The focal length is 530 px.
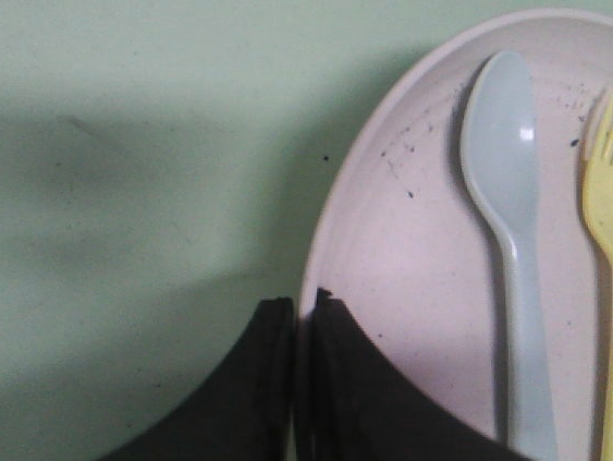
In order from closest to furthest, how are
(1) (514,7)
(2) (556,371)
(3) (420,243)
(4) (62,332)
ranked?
(4) (62,332)
(3) (420,243)
(2) (556,371)
(1) (514,7)

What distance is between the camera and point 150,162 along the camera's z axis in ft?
0.488

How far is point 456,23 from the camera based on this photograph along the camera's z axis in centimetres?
21.4

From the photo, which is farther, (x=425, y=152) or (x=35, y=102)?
(x=425, y=152)

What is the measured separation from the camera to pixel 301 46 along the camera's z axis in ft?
0.589

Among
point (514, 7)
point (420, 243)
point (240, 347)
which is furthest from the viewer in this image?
point (514, 7)

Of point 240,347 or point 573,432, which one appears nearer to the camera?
point 240,347

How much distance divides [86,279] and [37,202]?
0.075ft

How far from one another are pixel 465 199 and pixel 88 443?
0.126 meters

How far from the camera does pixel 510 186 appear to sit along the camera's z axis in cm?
17.3

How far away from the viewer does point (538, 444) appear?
170mm

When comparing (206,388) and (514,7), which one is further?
(514,7)

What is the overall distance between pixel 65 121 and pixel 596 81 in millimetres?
170

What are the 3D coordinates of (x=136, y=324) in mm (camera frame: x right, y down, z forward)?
(-43, 24, 138)

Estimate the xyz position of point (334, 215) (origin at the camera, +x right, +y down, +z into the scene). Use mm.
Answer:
(7, -4, 141)

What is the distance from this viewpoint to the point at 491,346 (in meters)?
0.172

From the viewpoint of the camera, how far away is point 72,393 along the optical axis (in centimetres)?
12.8

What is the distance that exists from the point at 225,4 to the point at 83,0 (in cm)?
4.3

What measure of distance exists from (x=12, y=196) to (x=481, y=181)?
0.133 m

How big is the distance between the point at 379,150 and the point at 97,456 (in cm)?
10.7

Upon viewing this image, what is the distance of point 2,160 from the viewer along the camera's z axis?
133mm

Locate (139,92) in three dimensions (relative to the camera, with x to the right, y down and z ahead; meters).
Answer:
(-0.048, -0.040, 0.152)

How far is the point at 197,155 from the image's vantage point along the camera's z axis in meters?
0.155
